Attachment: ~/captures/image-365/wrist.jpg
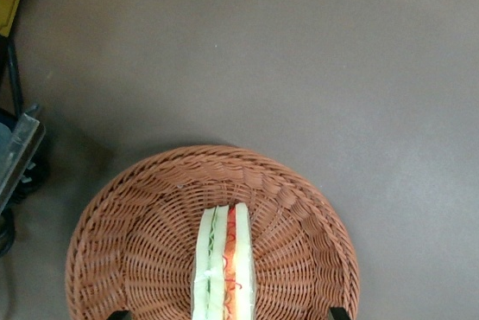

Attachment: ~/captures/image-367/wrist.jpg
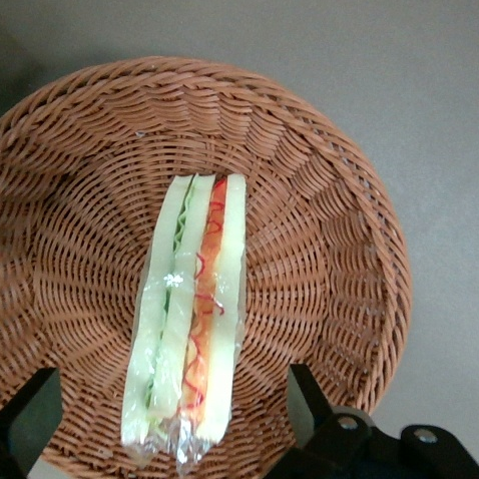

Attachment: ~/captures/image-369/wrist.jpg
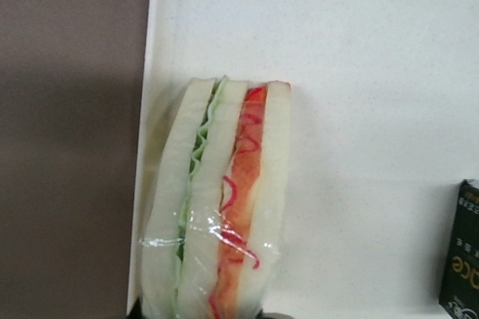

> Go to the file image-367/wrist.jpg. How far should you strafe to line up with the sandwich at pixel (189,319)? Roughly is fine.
6 millimeters to the left
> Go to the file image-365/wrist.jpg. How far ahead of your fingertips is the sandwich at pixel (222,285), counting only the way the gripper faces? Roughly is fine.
123 millimeters
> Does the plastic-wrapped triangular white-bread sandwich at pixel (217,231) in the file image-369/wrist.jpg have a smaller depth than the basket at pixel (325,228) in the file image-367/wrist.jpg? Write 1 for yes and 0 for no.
1
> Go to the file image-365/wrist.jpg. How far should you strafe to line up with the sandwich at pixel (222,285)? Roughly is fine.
34 millimeters to the left
